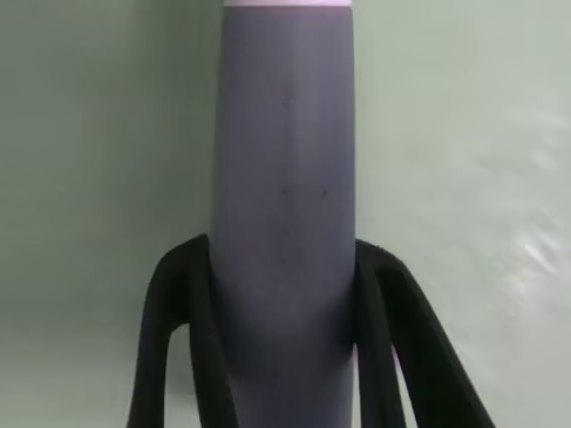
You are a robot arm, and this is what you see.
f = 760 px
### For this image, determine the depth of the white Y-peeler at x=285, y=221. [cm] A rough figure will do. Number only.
11

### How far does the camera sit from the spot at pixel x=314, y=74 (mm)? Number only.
108

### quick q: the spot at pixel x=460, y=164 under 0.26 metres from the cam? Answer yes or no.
yes

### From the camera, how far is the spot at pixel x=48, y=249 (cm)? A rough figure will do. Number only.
14

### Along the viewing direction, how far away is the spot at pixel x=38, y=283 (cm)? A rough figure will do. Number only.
14

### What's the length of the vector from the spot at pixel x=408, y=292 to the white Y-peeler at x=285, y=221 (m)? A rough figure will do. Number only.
0.02

